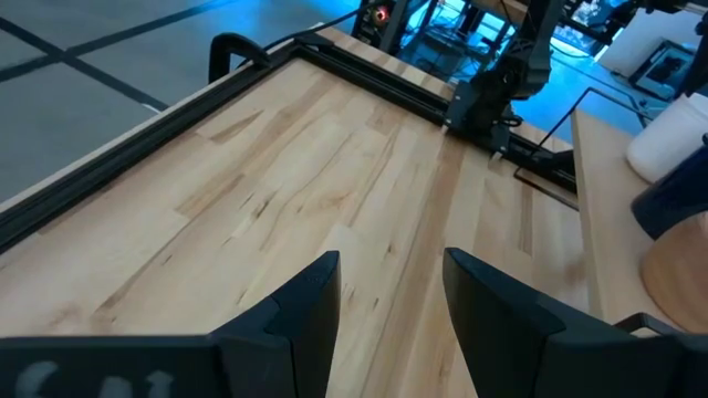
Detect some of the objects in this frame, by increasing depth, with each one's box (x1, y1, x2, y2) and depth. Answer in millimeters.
- wooden shelf: [572, 111, 674, 325]; 327 mm
- dark blue cup: [632, 134, 708, 240]; 346 mm
- white cup: [626, 94, 708, 184]; 399 mm

